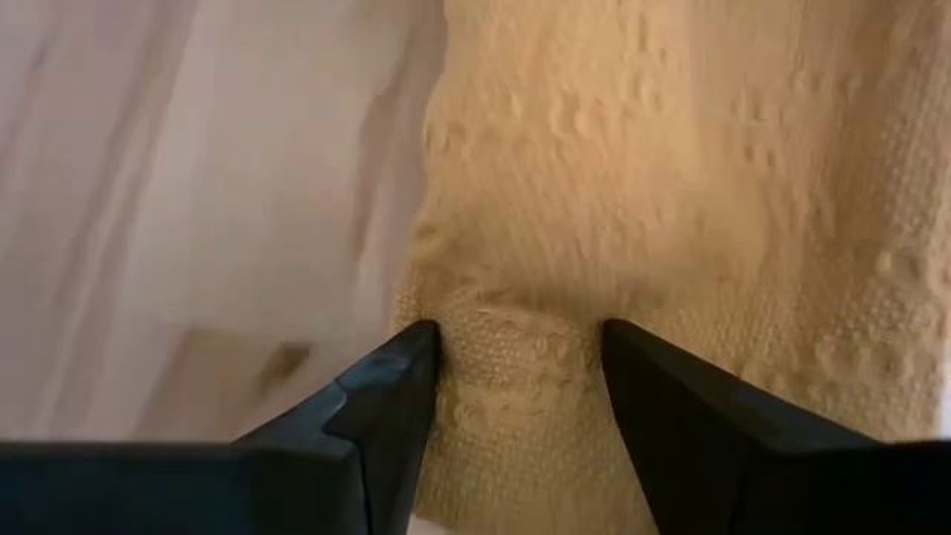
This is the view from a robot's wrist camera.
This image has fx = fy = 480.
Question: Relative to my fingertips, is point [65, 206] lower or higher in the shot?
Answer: Point [65, 206] is higher in the shot.

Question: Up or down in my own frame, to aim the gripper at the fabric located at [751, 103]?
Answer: It's up in the gripper's frame.

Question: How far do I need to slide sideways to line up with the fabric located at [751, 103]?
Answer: It's 5.5 cm right.

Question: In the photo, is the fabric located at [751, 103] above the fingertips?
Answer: Yes.

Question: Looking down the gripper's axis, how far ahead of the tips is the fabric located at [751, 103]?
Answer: 2.6 cm forward.

